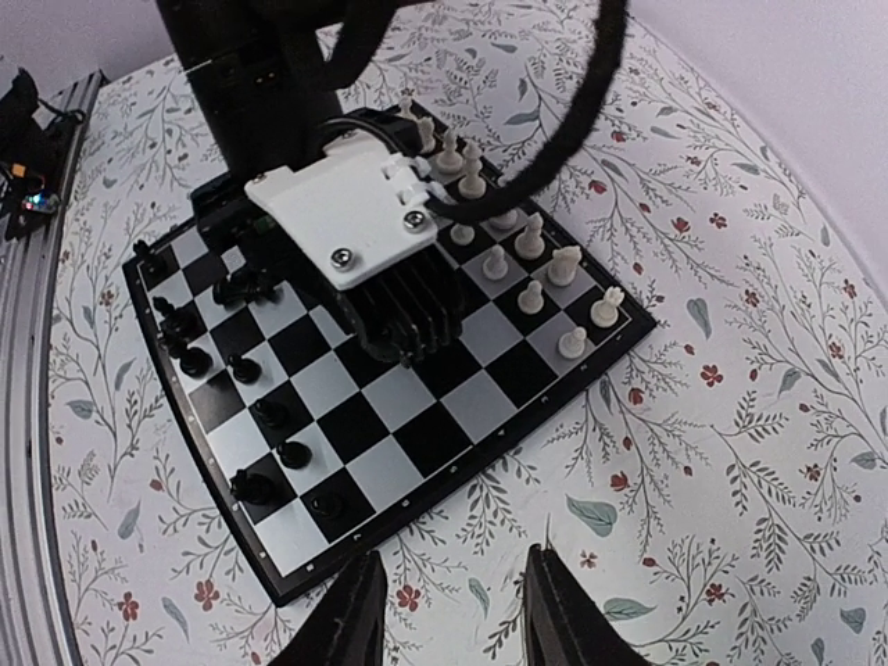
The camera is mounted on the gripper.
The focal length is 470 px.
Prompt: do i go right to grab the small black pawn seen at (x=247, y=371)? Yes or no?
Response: No

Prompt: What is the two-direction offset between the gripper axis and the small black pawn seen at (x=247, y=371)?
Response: Left 12.0 cm and down 4.9 cm

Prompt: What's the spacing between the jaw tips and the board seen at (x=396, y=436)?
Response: 16.5 cm

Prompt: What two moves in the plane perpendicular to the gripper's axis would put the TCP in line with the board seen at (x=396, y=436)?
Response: Left 2.8 cm and down 7.5 cm

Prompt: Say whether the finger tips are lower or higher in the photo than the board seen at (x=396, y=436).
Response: Lower

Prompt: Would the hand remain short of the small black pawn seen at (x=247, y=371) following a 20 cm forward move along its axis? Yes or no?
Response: No

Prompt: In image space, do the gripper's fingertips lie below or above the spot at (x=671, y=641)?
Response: Above

